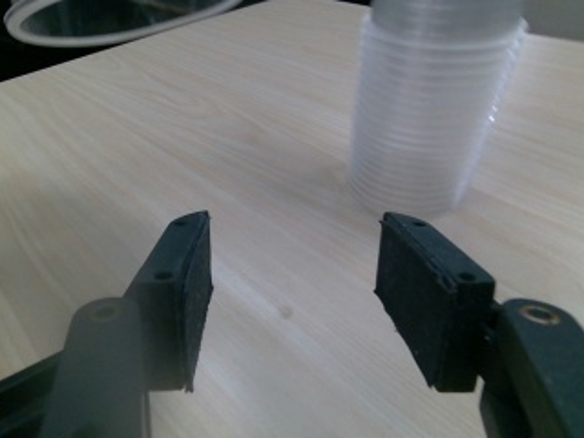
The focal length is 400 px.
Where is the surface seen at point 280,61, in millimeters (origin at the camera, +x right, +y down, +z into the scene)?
(-13, -161, 404)

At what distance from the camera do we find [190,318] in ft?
0.253

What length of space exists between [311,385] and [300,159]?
0.156 m

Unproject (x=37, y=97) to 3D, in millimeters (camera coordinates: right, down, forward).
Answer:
(-239, -114, 353)

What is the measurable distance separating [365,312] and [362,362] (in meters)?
0.024

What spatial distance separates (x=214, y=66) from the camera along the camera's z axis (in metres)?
0.398

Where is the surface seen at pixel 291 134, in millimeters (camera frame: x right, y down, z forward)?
(-1, -63, 294)

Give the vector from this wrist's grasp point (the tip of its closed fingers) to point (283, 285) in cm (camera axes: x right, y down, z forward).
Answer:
(-0.4, 2.5, 7.6)

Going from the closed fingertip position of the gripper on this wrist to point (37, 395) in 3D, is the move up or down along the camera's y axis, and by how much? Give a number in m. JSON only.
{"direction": "down", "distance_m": 0.021}

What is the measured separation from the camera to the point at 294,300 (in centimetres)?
18.3

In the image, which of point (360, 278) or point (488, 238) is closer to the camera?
point (360, 278)

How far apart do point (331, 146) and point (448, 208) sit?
0.092 m

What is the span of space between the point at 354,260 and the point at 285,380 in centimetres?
7.2

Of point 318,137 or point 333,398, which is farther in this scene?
point 318,137

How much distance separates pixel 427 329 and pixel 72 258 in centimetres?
18.8

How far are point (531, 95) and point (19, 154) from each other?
0.405 meters

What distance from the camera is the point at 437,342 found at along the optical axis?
0.254ft

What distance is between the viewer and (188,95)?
0.348 m

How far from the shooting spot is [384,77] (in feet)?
0.616

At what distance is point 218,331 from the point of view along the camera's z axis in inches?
6.68

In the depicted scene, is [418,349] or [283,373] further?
[283,373]

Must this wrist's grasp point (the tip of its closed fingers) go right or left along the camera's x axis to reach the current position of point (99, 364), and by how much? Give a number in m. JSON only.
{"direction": "left", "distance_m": 0.027}

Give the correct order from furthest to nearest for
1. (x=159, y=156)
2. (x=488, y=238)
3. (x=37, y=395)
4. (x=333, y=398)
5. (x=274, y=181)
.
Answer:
1. (x=159, y=156)
2. (x=274, y=181)
3. (x=488, y=238)
4. (x=333, y=398)
5. (x=37, y=395)

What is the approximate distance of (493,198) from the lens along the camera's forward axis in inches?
9.32

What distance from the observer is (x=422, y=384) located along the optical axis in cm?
15.4

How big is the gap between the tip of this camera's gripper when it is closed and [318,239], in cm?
10.0

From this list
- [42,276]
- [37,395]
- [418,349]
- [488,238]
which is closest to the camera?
[37,395]
